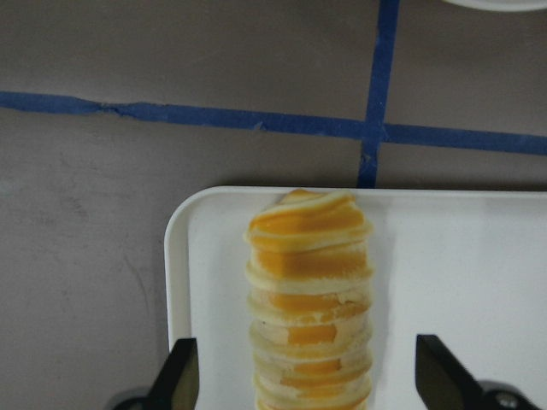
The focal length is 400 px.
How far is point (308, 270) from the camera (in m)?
0.189
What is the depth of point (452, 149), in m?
0.215
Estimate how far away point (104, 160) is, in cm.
22.3
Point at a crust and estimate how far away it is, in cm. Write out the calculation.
Pixel: (307, 377)
Opposite edges: (247, 300), (372, 300)
Size in the image = 372 - 247 = 125 px
Actual size ≈ 6.4 cm
Distance from the camera = focal length × actual size / size in the image = 400 × 6.4 / 125 = 20.5 cm
